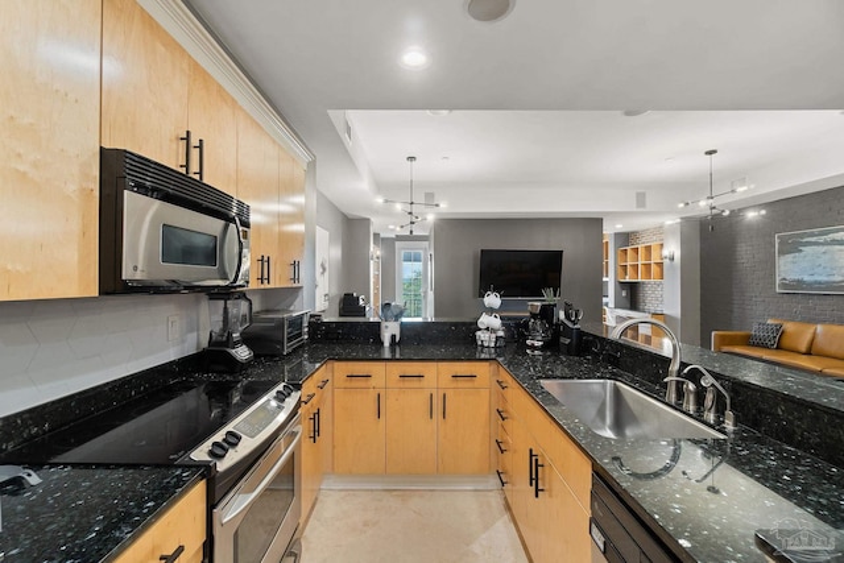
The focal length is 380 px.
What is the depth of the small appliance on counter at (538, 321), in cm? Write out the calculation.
Endpoints: (541, 301), (541, 347)
Actual size ~ 35.7 cm
Size in the image = 347 - 301 = 46 px
Distance from the camera = focal length * actual size / size in the image = 380 * 35.7 / 46 = 294.9 cm
